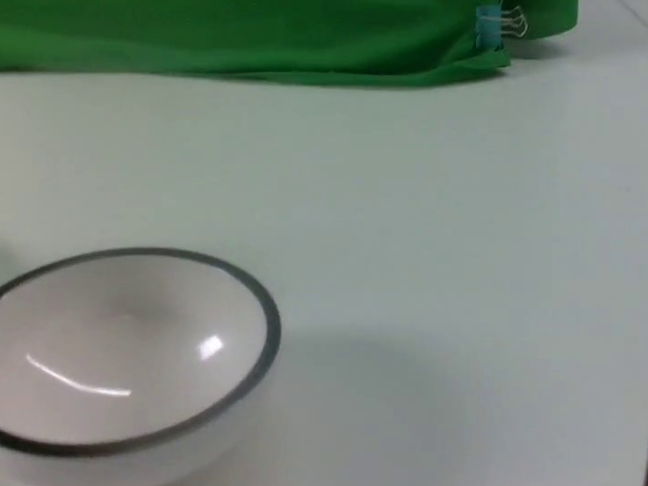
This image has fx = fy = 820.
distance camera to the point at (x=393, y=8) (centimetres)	62.5
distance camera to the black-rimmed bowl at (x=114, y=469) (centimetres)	25.5
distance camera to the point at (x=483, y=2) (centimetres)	62.6
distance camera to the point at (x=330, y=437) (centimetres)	32.7
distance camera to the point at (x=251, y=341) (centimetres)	30.3
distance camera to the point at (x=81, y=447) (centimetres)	25.4
